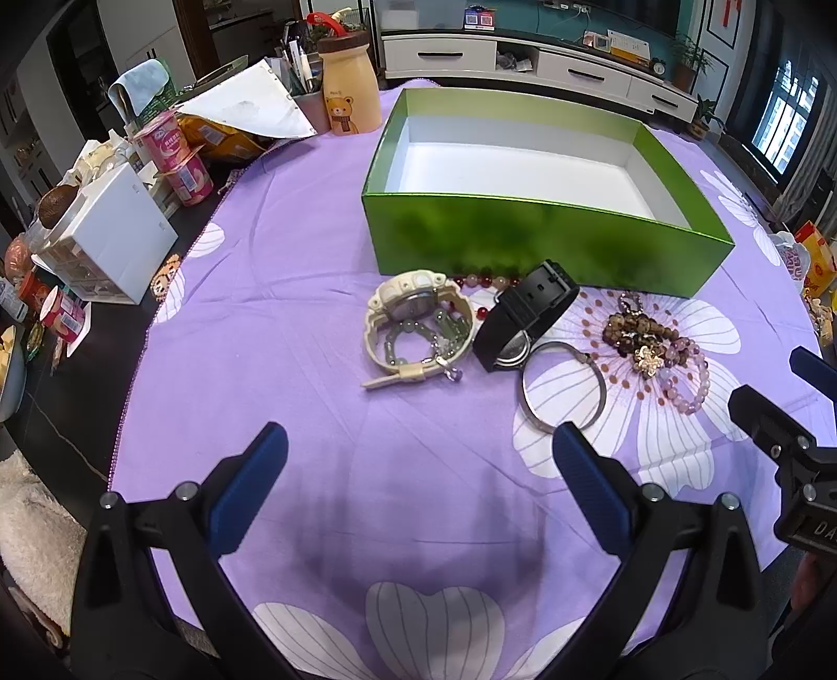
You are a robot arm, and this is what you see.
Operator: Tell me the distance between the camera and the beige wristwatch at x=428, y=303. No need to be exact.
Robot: about 8 in
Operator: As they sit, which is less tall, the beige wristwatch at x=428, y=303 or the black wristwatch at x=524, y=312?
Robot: the beige wristwatch
